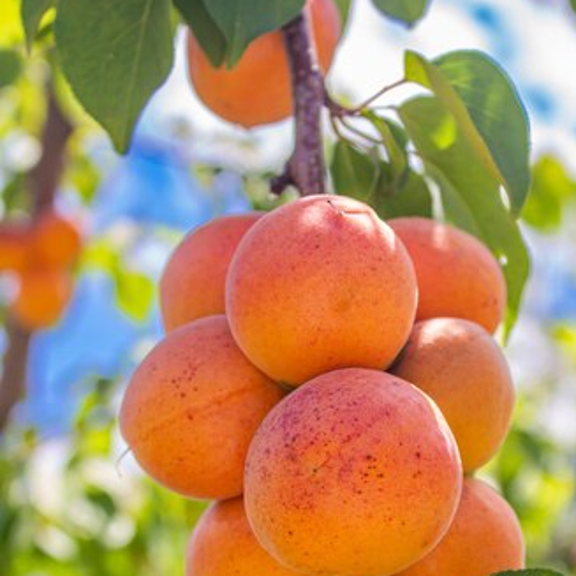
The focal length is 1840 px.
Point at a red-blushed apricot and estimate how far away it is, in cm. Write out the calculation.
Location: (353, 476)
Edges: (254, 532), (446, 425)
Apparent size = sqrt((446 - 254)^2 + (532 - 425)^2) = 220 px
True size ≈ 4.4 cm
Distance from the camera = focal length * true size / apparent size = 1840 * 4.4 / 220 = 36.8 cm
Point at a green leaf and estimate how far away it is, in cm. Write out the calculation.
Location: (467, 189)
Edges: (414, 97), (516, 314)
Apparent size = sqrt((516 - 414)^2 + (314 - 97)^2) = 240 px
True size ≈ 6.3 cm
Distance from the camera = focal length * true size / apparent size = 1840 * 6.3 / 240 = 48.3 cm
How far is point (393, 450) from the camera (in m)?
0.367
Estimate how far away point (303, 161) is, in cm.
45.1
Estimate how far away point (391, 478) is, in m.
0.367
